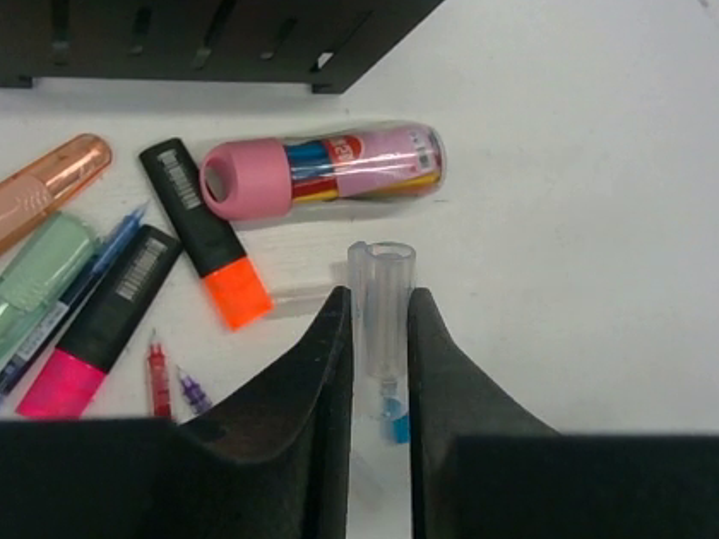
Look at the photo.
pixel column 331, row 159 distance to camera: 36 centimeters
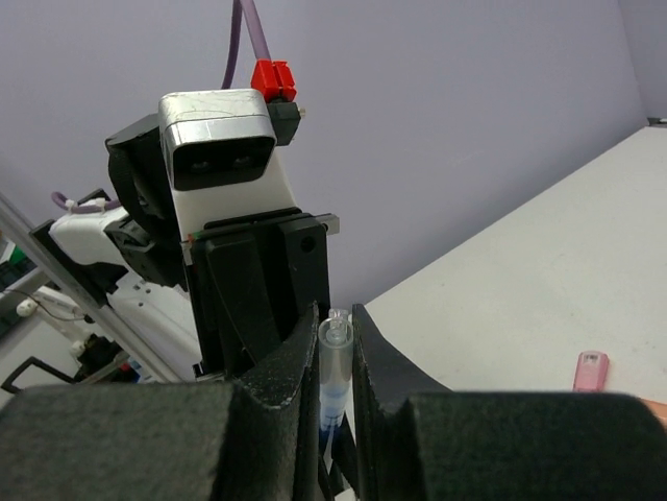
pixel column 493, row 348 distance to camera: 51 centimeters
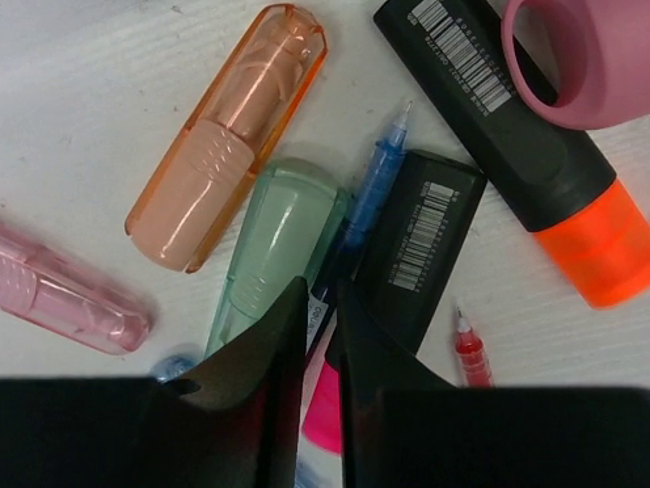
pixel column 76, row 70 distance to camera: 15 centimeters
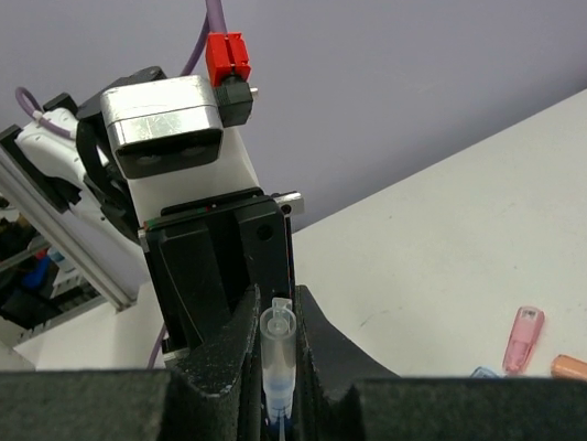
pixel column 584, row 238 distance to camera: 55 centimeters
